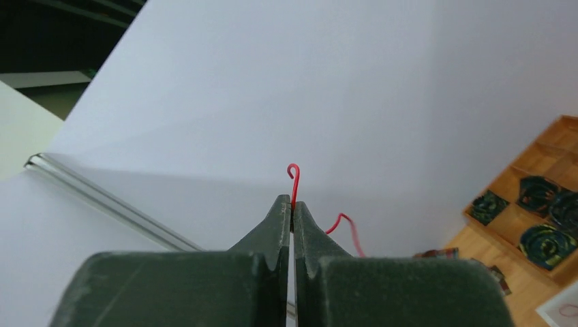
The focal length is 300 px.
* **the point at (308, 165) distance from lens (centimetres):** 71
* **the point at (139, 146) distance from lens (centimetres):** 64
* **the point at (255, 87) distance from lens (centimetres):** 63
